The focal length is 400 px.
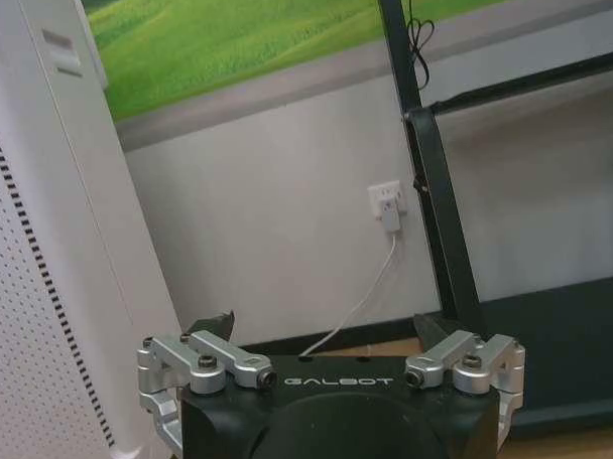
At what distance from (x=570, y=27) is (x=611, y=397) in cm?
78.8

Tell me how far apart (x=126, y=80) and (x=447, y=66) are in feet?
2.735

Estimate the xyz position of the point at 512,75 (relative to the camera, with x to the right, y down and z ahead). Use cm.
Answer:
(48.6, -36.3, 92.3)

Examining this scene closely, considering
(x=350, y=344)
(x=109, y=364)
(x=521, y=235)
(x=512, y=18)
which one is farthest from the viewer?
(x=350, y=344)

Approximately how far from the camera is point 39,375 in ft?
2.097

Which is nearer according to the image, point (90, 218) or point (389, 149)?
point (90, 218)

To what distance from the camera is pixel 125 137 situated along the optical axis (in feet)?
3.580

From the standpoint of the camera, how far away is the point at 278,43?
38.87 inches

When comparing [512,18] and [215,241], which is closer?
[512,18]

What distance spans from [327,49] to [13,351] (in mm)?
902

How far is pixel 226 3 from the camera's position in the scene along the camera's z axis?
3.228 feet

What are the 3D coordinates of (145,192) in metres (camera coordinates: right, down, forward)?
(-0.460, -0.105, 1.125)

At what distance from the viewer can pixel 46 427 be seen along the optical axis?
2.154 feet

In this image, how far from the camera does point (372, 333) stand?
1107mm

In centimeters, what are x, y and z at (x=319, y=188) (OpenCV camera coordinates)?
(3.4, -10.9, 105.3)

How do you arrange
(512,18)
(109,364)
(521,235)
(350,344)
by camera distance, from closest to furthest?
(109,364), (512,18), (521,235), (350,344)

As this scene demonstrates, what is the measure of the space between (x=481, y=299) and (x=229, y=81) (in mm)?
879

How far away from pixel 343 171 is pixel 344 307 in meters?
0.380

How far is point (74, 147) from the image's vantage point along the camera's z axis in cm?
69.3

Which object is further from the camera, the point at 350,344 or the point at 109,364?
the point at 350,344

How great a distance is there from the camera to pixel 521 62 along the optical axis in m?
0.921

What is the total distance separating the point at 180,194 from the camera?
1.112m

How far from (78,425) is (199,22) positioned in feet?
3.063
